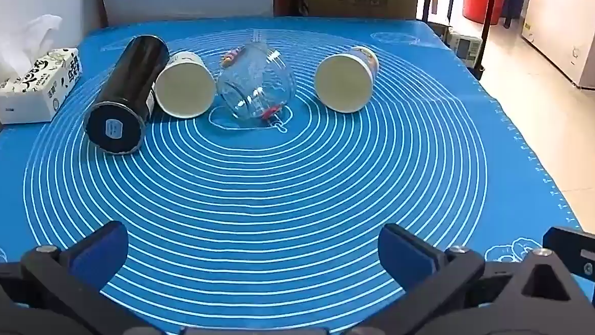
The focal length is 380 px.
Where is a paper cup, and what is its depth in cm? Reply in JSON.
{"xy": [345, 77], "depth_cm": 42.1}
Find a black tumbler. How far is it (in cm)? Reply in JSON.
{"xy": [116, 118], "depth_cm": 37.0}
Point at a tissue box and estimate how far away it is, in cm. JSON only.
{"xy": [34, 98], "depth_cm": 42.8}
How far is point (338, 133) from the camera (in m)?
0.410
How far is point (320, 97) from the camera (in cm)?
44.4
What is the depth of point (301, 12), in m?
0.821
